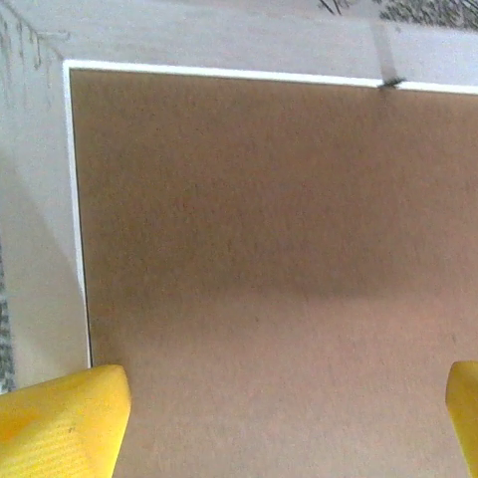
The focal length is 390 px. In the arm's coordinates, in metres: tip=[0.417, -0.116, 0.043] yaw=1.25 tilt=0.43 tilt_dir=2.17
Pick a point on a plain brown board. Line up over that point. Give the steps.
Plain brown board: at (302, 248)
Spot straight below the gripper: (267, 345)
Offset right in the picture ≈ 0.011 m
Offset up in the picture ≈ 0.029 m
Picture right, in the arm's axes = (cos(yaw), sin(yaw)) = (cos(1.25), sin(1.25)) = (0.315, 0.949)
Picture up, in the arm's axes = (-sin(yaw), cos(yaw)) = (-0.949, 0.315)
Move = offset right × picture right + offset up × picture up = 0.011 × (0.315, 0.949) + 0.029 × (-0.949, 0.315) = (-0.024, 0.020) m
New position = tip + move = (0.417, -0.116) + (-0.024, 0.020) = (0.393, -0.096) m
Length of the move = √((-0.024)² + 0.020²) = 0.031 m
Lined up before the move (within 0.02 m)? 0.031 ≥ 0.02, so no
